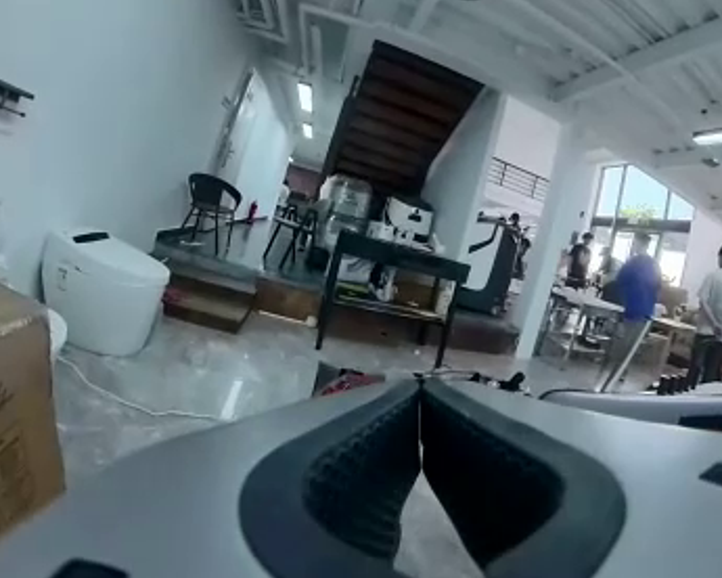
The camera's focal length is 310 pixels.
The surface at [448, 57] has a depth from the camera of 2.30 m.
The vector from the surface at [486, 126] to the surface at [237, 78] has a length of 2.80 m.
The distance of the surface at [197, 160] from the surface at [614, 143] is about 4.55 m.
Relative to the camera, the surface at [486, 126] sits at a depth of 2.77 m.
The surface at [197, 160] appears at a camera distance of 2.88 m.
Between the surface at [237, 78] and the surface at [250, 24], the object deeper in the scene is the surface at [237, 78].
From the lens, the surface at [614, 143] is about 2.64 m away.
